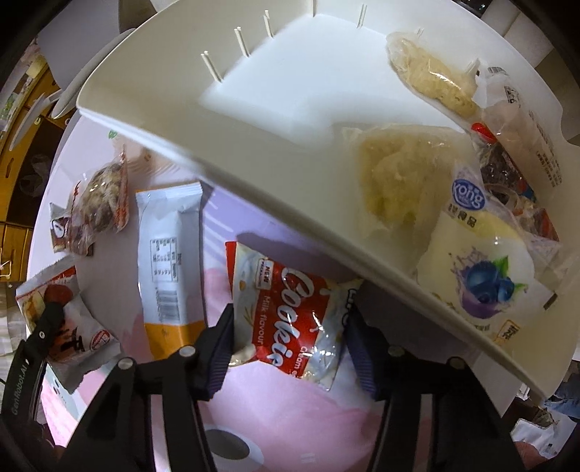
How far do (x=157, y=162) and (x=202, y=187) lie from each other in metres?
0.049

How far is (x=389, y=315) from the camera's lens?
124 mm

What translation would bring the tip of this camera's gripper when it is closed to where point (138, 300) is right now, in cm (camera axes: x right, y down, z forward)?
(-11.2, 0.0, 0.2)

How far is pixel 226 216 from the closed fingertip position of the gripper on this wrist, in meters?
0.070

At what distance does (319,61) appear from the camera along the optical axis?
133 mm

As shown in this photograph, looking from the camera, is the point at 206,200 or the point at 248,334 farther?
the point at 206,200

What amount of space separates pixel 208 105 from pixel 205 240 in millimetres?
102

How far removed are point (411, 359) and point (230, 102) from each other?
7.33 inches

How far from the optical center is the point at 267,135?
5.11 inches

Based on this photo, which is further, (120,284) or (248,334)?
(120,284)

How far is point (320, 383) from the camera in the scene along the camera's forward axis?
0.102 meters

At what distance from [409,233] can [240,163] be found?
0.371 ft

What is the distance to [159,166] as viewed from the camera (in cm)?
13.5

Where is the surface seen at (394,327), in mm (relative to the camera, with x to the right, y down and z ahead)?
(66, 48, 123)

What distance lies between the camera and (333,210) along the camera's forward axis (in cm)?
12.5

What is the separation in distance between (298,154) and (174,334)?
0.131m

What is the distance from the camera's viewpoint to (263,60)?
5.29 inches

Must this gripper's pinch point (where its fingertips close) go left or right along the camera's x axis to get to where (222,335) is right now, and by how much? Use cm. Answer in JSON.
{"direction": "left", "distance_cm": 3.0}

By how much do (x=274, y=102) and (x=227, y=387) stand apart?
199 mm

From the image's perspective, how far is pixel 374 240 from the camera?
123 mm

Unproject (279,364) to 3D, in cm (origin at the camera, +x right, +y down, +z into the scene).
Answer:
(-0.5, 5.8, 10.2)

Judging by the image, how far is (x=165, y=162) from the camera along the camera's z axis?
13.5 centimetres

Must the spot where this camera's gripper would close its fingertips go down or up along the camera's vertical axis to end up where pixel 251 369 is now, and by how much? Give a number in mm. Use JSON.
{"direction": "down", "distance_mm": 39}

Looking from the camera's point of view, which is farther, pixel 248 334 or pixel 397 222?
pixel 397 222

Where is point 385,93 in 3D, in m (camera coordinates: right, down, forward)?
(0.074, -0.122, 0.130)
